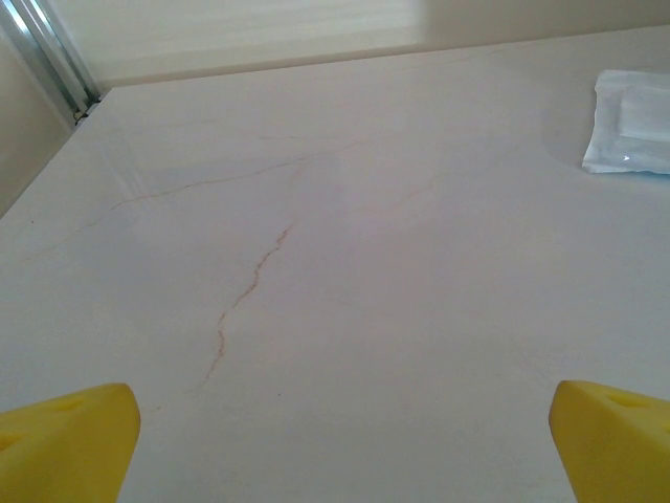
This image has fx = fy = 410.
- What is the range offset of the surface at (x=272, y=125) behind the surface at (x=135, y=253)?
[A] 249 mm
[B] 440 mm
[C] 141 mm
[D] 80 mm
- D
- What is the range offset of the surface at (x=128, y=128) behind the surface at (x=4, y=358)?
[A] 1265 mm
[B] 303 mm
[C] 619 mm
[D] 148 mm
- D
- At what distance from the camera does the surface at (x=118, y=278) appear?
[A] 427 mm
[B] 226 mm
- B
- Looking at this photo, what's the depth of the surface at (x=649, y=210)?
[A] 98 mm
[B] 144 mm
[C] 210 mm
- C
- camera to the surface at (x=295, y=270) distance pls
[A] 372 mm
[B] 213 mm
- B
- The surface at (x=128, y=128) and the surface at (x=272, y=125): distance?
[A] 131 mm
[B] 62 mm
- A
